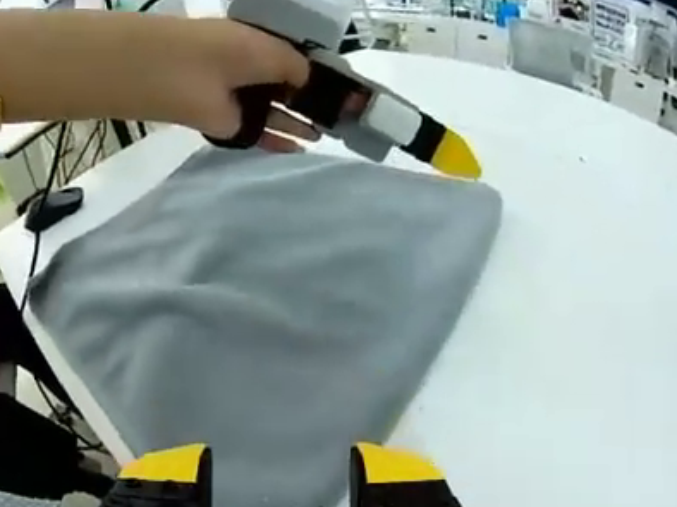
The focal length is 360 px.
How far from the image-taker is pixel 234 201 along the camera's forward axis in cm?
36.6

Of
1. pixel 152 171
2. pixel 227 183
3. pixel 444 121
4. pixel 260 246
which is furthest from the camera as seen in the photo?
pixel 444 121

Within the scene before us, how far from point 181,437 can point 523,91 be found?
895mm

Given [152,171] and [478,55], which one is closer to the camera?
[152,171]

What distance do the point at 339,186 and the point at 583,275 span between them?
256mm

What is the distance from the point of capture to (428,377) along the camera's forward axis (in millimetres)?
206

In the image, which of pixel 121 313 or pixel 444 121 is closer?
pixel 121 313

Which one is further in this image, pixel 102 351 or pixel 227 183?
pixel 227 183

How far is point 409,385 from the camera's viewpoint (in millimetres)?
202

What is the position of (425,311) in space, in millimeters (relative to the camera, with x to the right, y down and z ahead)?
(61, 39, 244)

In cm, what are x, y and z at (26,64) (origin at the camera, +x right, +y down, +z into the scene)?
(-11.5, -8.0, 8.8)

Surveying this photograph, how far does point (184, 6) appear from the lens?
12.120 ft

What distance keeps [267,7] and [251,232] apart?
8.04 inches

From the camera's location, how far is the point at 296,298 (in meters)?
0.26

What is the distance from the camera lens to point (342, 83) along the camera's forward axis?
0.19 meters

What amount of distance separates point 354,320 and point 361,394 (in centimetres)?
5.5

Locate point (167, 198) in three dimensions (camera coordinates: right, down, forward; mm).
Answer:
(-197, -68, 389)

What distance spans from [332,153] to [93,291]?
0.32 metres

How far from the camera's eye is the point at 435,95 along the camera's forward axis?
0.64m

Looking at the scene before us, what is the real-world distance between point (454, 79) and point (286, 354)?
775mm

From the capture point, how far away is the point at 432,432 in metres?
0.18

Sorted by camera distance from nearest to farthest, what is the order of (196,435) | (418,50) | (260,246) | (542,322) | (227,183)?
(196,435), (542,322), (260,246), (227,183), (418,50)

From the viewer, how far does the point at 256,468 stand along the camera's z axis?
0.16 metres
